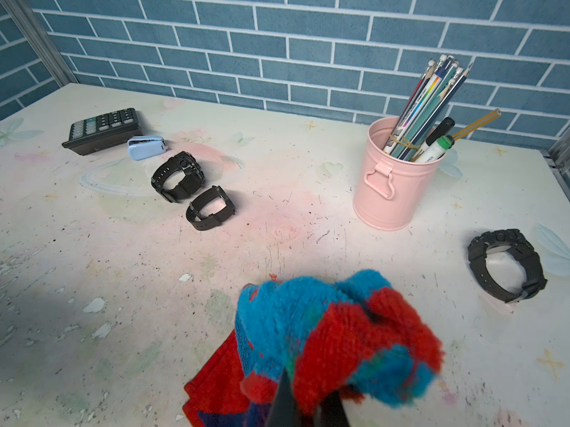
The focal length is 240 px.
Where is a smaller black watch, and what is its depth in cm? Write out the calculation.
Location: (501, 241)
Opposite edges: (474, 275), (538, 255)
Span in pixels = sqrt((538 - 474)^2 + (275 - 255)^2) = 67 px
Actual span: about 8.3 cm
Distance from the camera = focal length * actual span / span in pixels = 240 * 8.3 / 67 = 29.7 cm
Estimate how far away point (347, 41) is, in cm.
45.7
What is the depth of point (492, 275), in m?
0.32
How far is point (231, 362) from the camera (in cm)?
24.1
